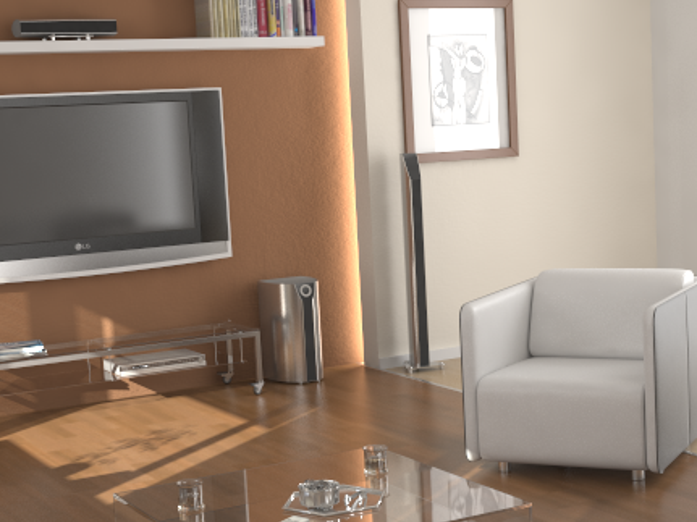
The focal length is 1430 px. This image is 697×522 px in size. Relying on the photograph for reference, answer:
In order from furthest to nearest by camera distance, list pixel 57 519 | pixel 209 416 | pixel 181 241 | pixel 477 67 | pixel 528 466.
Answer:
pixel 477 67 > pixel 181 241 > pixel 209 416 > pixel 528 466 > pixel 57 519

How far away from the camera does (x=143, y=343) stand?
6.98 m

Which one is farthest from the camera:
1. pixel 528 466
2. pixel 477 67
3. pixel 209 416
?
pixel 477 67

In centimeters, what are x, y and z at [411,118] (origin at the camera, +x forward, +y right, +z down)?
(778, 34, -77)

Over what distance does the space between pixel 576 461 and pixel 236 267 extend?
9.53 ft

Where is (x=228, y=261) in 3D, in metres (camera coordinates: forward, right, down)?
(7.64, -0.63, 0.00)

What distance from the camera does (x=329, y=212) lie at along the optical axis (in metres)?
7.90

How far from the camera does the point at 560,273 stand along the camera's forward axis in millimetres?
5904

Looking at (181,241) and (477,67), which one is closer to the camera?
(181,241)

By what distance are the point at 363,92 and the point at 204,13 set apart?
3.09ft

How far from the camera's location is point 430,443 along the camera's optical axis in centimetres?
601

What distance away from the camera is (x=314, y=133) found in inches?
308

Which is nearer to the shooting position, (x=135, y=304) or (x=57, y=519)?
(x=57, y=519)

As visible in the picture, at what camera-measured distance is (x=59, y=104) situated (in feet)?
23.2

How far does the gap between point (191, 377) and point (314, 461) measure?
3088 mm

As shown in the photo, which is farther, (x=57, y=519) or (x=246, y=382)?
(x=246, y=382)

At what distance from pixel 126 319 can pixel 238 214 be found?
32.0 inches

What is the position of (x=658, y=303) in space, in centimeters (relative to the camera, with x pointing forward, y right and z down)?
(515, 113, 15)

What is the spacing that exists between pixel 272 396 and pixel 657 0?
3.38m

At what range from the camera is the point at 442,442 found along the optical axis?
19.8ft

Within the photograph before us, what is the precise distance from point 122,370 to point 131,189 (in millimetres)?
930

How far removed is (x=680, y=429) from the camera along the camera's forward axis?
5346 millimetres

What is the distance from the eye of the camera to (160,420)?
6789 millimetres
